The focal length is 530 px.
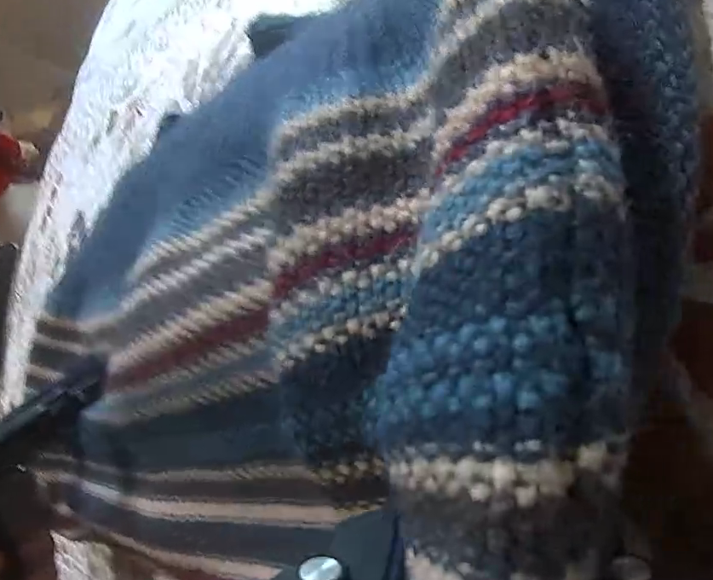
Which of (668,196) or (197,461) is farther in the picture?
(197,461)

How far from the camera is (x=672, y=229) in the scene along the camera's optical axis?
9.4 centimetres

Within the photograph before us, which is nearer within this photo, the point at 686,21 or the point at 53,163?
the point at 686,21

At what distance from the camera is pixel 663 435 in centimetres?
10.4

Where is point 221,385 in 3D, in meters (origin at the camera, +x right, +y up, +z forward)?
(-0.049, -0.033, 0.181)

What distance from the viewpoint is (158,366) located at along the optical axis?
205mm

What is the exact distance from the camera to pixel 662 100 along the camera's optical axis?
0.323 feet

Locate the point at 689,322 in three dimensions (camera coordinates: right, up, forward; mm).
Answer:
(76, -6, 103)

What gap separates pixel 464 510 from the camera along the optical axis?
0.217 ft

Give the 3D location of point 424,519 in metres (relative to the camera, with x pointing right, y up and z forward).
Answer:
(0.009, -0.034, 0.073)

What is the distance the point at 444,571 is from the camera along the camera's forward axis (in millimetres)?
68

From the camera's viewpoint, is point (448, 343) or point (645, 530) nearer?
point (448, 343)

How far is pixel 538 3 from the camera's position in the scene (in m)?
0.088

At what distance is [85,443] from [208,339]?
0.146 meters

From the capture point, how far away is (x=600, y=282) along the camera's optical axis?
69 mm

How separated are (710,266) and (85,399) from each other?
290 mm

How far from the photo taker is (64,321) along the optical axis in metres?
0.371

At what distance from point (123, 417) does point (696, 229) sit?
243 mm

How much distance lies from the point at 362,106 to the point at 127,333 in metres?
0.153

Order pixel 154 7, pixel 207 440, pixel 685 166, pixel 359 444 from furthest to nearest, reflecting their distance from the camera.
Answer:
pixel 154 7
pixel 207 440
pixel 359 444
pixel 685 166

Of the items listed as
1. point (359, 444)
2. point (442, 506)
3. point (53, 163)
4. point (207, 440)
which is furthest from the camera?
point (53, 163)

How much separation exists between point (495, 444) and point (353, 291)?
65mm
